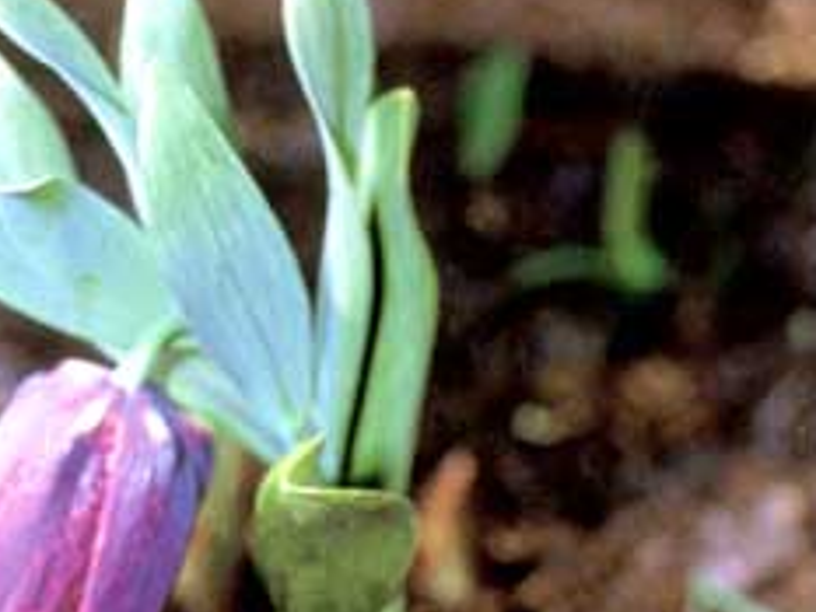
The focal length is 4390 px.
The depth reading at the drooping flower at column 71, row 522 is 0.480 metres.
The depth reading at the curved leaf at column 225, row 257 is 0.485 metres.
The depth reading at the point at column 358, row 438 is 0.509 metres.
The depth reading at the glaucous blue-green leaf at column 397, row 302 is 0.496 metres.
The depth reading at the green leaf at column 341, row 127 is 0.495 metres.
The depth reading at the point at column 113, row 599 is 0.482 metres.
